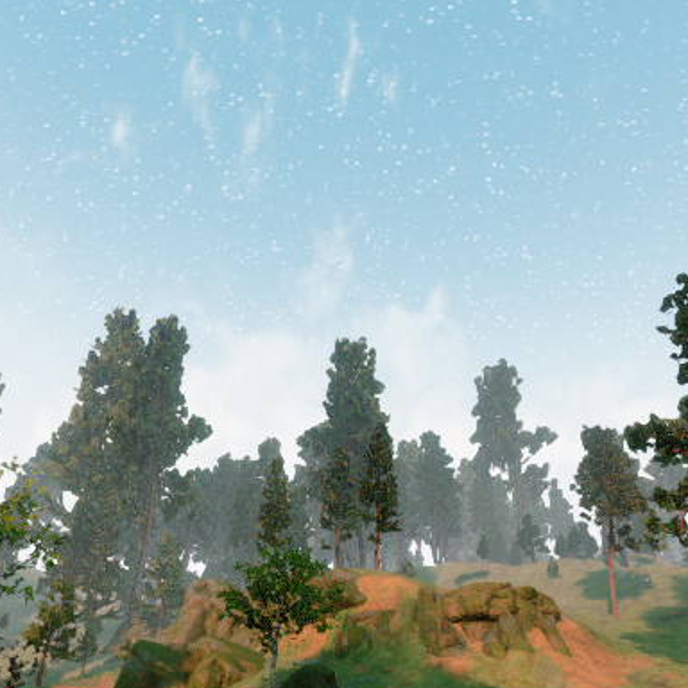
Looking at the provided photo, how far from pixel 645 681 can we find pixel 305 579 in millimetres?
26115

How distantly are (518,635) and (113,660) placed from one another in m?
58.1

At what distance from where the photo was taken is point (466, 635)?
45732mm

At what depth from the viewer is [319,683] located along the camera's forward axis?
34212mm

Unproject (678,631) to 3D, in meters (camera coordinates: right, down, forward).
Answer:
(35.58, 31.14, 59.41)

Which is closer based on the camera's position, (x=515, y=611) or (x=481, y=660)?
(x=481, y=660)

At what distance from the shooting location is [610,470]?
74.1m

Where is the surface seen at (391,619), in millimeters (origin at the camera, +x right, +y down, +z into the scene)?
(4101, 24442, 47843)

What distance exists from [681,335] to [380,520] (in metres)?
32.3

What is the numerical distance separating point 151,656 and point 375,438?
32.0m

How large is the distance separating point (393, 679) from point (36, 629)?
134 ft

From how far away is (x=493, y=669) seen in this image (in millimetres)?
40555

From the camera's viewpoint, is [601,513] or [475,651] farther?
[601,513]

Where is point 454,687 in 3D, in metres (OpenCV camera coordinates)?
(7.72, 24.39, 37.98)

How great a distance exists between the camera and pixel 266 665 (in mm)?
46396

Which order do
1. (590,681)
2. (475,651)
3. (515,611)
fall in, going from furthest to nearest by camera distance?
1. (515,611)
2. (475,651)
3. (590,681)

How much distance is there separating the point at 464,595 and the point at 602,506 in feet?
106

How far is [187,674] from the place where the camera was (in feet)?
152

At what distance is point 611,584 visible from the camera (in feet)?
227

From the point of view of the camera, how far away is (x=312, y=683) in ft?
112

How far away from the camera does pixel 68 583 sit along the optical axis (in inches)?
2451

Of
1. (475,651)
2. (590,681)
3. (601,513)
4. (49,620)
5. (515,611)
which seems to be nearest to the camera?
(590,681)

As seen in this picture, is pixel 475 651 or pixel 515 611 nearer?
pixel 475 651
